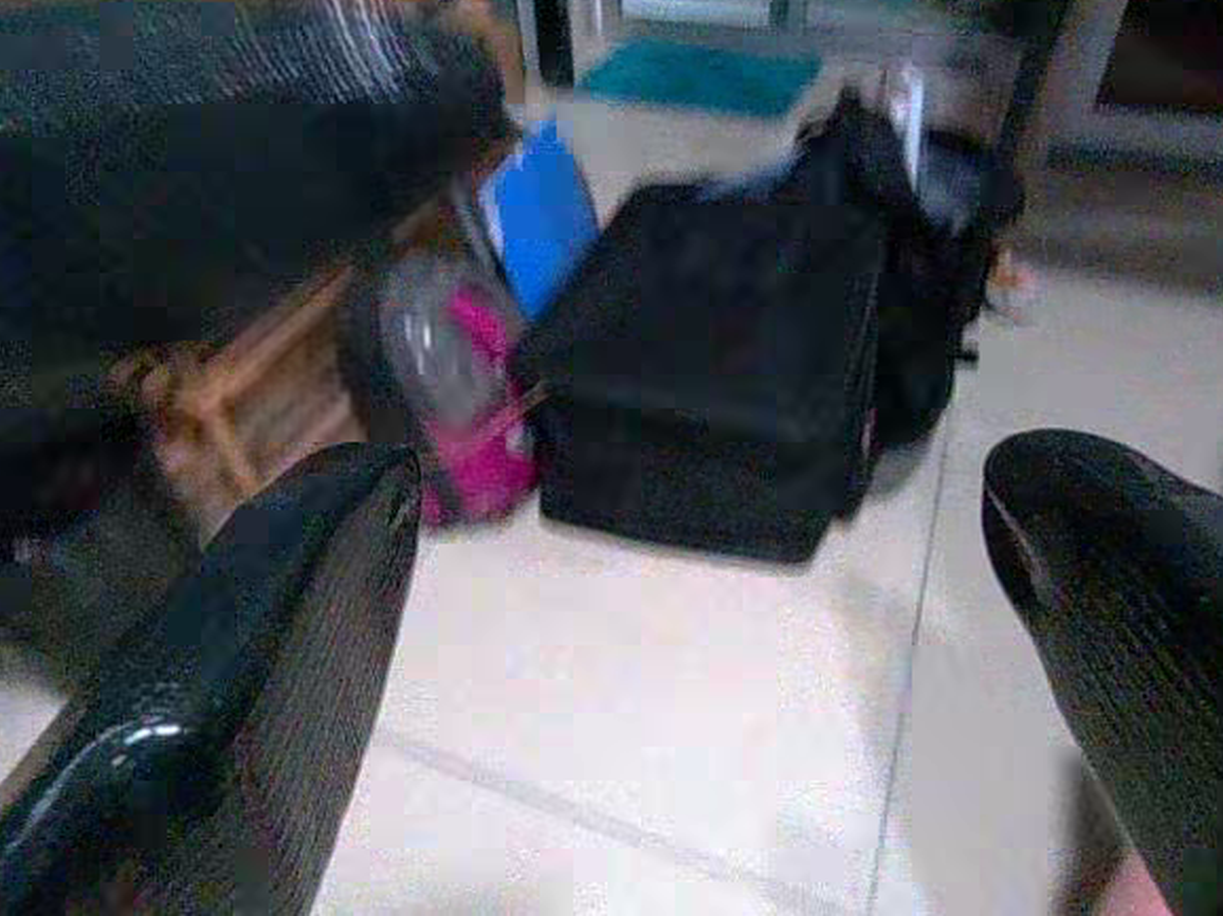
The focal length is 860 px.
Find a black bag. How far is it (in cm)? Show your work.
Position in the image: (705, 354)
Edge pixels: (521, 347), (869, 390)
Apparent span = √((869 - 521)² + (390 - 347)²) = 351 px
Actual span ≈ 36.3 cm
Depth = focal length × actual span / apparent span = 860 × 36.3 / 351 = 88.9 cm
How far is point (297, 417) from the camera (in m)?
0.986
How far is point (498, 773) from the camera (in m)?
0.783
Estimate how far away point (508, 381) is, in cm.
91.9
